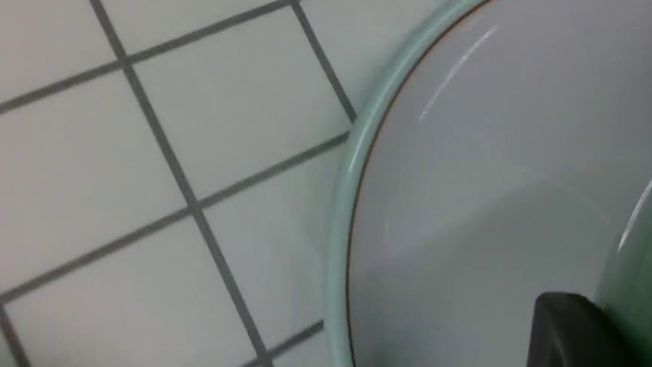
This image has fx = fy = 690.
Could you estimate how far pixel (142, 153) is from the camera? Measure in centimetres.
15.7 cm
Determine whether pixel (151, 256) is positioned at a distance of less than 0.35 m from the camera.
yep
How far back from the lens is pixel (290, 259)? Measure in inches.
6.4 in
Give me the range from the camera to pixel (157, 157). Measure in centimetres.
15.8 cm
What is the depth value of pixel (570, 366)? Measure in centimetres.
9.5 cm
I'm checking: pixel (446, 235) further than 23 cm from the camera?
nope
